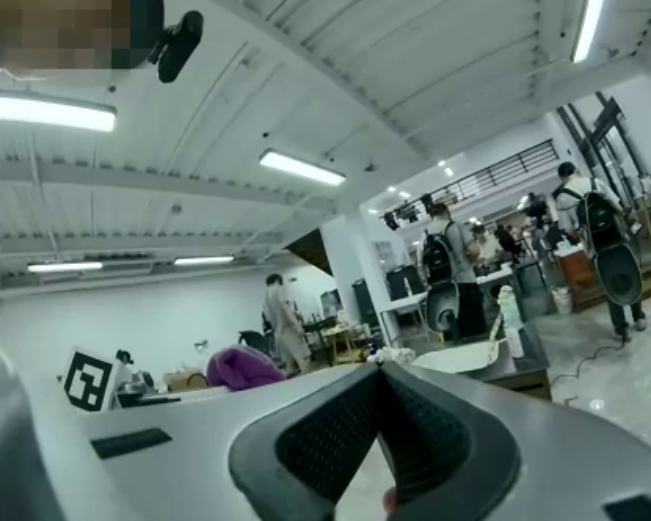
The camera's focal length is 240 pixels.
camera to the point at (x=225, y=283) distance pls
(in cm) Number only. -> 538.9
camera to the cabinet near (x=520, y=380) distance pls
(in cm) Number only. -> 58.0
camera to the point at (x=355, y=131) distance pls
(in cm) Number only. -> 246.9
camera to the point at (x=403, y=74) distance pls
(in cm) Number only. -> 172.6
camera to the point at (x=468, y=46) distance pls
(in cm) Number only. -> 137.7
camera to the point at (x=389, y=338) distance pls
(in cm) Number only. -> 356.2
